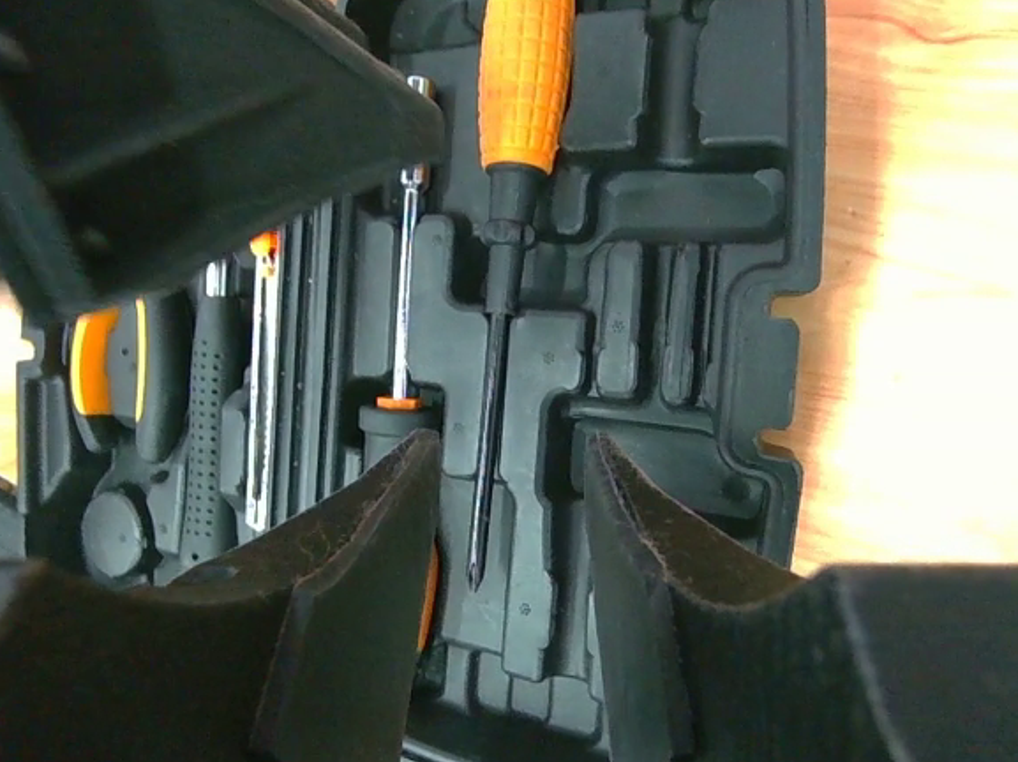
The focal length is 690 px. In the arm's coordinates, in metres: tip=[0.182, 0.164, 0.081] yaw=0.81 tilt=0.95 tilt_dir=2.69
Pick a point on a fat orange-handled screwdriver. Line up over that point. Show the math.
Fat orange-handled screwdriver: at (531, 4)
Spot straight below the gripper: (593, 431)
Error right in the image ≈ -0.013 m
Error up in the image ≈ 0.119 m
Image right, in the arm's axes = (cos(yaw), sin(yaw)) = (cos(0.81), sin(0.81)) = (0.689, 0.724)
Image up, in the arm's axes = (-sin(yaw), cos(yaw)) = (-0.724, 0.689)
Move = error right × image right + error up × image up = -0.013 × (0.689, 0.724) + 0.119 × (-0.724, 0.689) = (-0.095, 0.073) m
Target = tip + move = (0.182, 0.164) + (-0.095, 0.073) = (0.087, 0.237) m
Length of the move = √((-0.095)² + 0.073²) = 0.120 m
Lined up before moving (within 0.02 m)? 0.120 ≥ 0.02, so no
